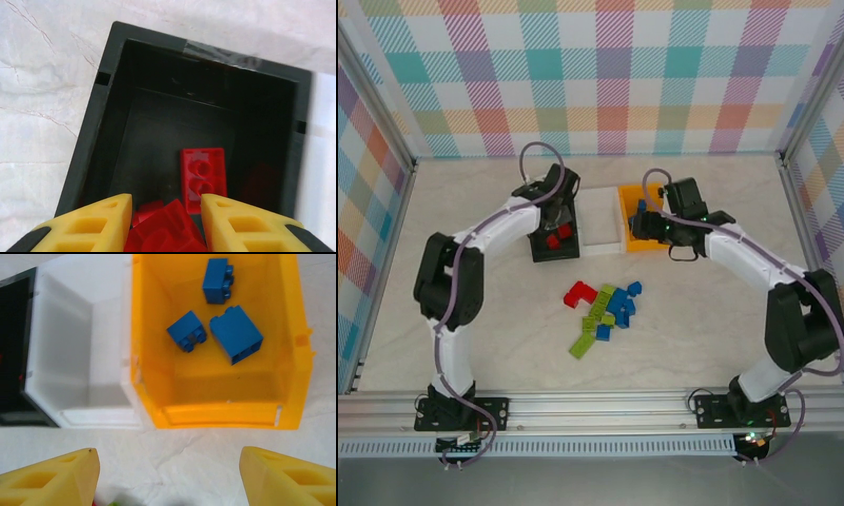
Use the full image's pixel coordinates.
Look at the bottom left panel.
Prompt: How far ahead of your fingertips is the orange bin located at column 220, row 415, counting only the way the gripper faces?
a: 0.074 m
b: 0.117 m
c: 0.186 m
Response: a

Prompt: Is the orange bin located at column 220, row 415 found on the right side of the jaws from the camera's view?
a: Yes
b: No
Response: a

